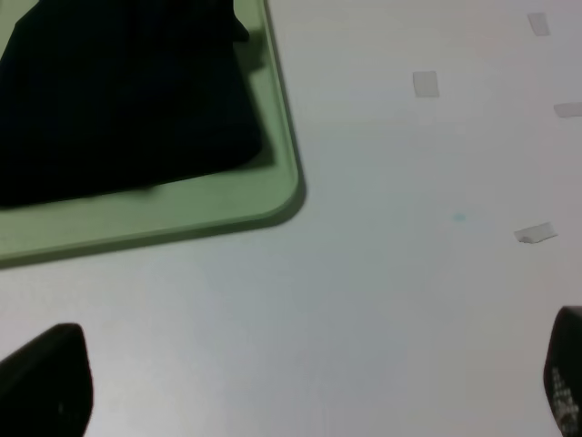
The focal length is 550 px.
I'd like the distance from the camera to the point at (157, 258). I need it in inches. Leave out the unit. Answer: 15.9
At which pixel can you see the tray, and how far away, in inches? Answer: (274, 195), 16.7 inches
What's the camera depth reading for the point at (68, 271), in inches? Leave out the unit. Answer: 15.8
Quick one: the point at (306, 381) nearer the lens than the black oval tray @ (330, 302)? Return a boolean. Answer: Black oval tray not visible.
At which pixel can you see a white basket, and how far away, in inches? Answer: Not in the image.
